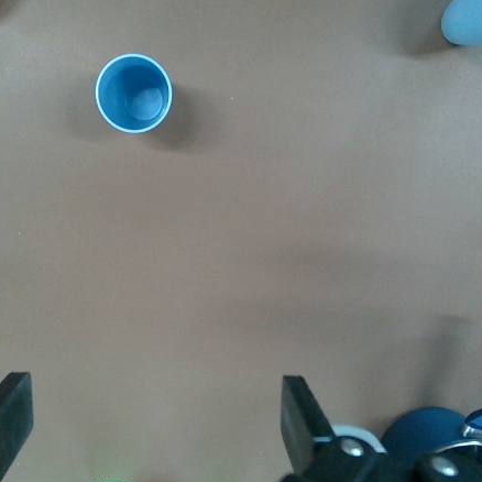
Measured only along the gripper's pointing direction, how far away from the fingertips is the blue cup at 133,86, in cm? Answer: 39.2 cm from the fingertips.
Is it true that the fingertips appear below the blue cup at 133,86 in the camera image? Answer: Yes.
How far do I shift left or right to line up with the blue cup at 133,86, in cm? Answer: I'd say 5.4 cm left.
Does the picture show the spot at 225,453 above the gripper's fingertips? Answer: No.
